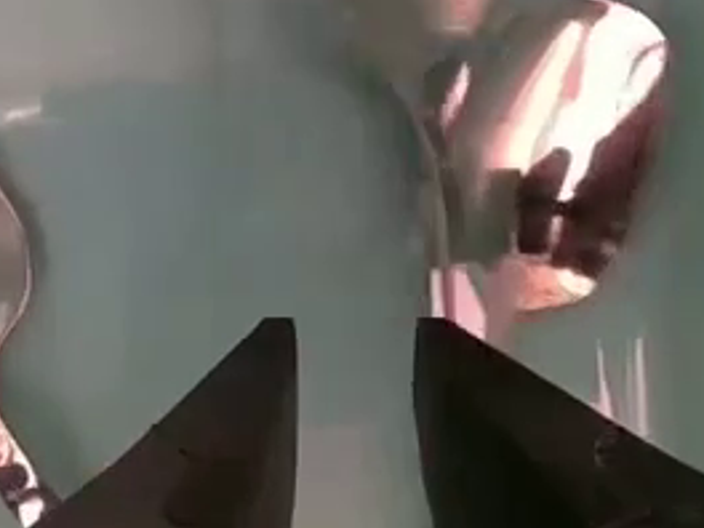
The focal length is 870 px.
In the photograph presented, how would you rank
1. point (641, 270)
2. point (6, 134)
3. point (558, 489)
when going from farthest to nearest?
point (641, 270)
point (6, 134)
point (558, 489)

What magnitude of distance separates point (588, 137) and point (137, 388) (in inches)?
3.13

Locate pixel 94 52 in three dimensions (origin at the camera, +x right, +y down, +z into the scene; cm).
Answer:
(-3.8, -3.2, 12.5)

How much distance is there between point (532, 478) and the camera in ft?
0.234

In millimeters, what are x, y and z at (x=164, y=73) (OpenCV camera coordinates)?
(-28, -29, 128)

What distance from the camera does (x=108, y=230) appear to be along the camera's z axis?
5.07 inches

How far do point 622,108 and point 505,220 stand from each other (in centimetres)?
2.5

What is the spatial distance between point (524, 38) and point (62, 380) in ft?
0.291

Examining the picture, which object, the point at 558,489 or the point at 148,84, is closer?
the point at 558,489

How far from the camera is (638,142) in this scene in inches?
5.46

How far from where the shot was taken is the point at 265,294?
0.137 metres

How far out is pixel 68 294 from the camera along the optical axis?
12.8cm

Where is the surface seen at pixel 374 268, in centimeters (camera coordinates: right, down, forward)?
(0.3, 0.0, 14.0)

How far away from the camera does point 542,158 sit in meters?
0.136

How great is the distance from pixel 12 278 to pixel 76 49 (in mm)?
35

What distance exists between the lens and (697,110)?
15.3 centimetres

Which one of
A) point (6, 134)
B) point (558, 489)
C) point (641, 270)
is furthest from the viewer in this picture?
point (641, 270)

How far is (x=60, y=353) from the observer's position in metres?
0.129

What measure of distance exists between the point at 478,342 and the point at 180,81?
0.203 ft

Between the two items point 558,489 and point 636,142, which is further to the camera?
point 636,142

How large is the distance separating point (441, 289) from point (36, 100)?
7.0 centimetres

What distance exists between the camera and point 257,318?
5.38 inches

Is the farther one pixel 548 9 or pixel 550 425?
pixel 548 9
